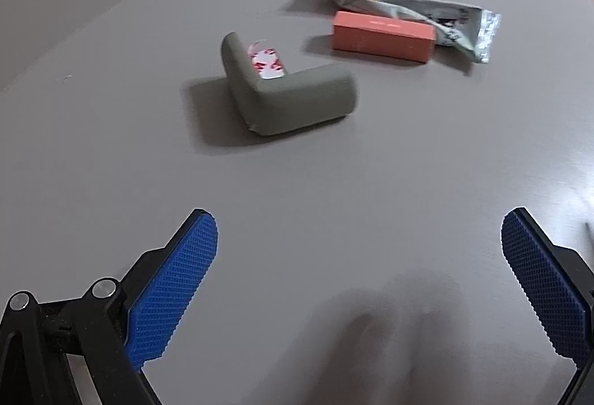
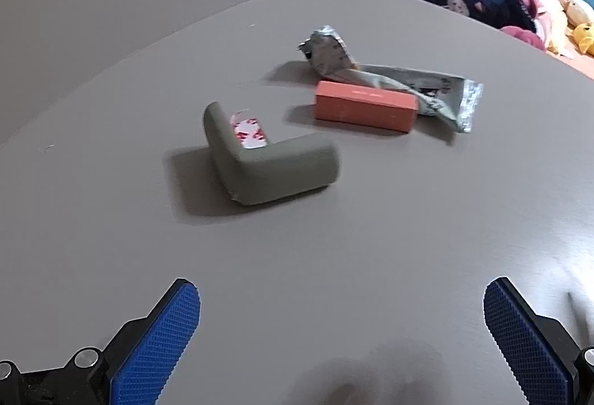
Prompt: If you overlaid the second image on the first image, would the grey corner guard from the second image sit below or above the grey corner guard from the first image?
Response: below

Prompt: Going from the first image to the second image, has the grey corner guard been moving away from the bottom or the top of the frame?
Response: the top

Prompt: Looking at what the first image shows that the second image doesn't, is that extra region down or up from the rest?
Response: down

